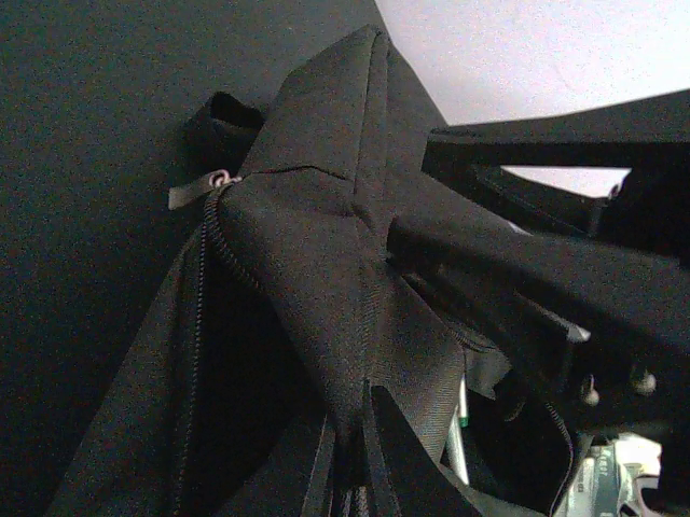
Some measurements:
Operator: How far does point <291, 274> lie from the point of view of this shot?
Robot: 0.101 metres
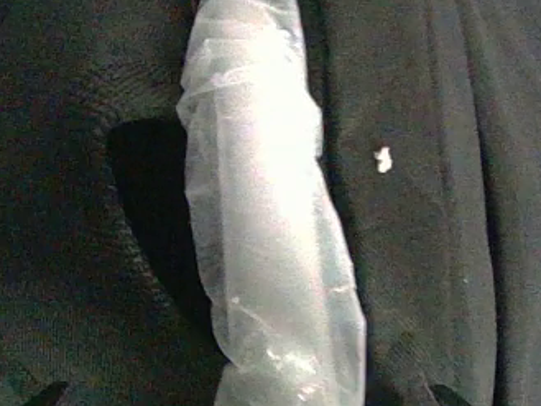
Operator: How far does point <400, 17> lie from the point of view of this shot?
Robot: 0.132 metres
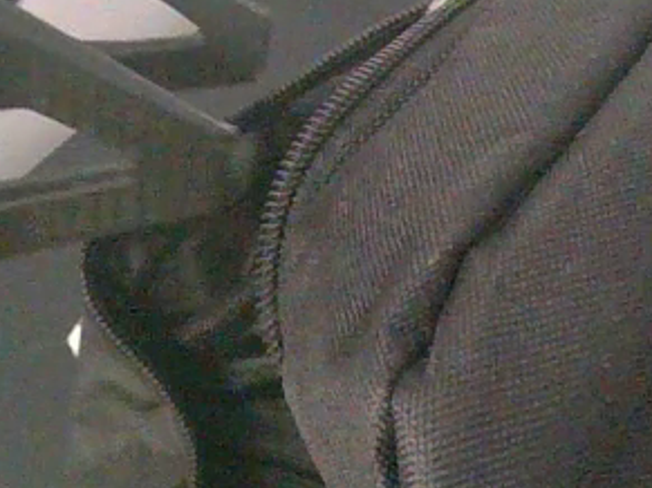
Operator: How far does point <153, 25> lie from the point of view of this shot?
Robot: 0.898 metres
